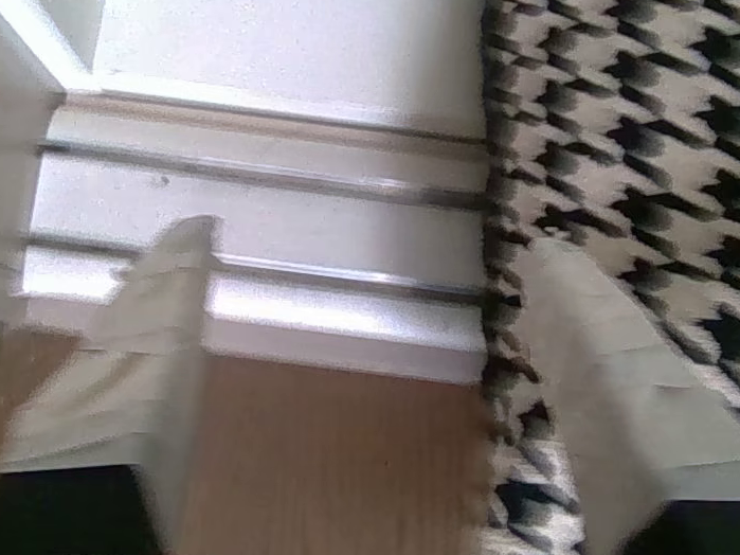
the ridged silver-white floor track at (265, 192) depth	29.9 centimeters.
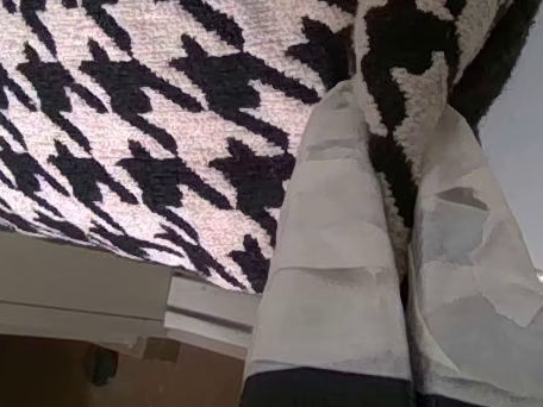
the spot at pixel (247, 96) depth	14.1 centimeters.
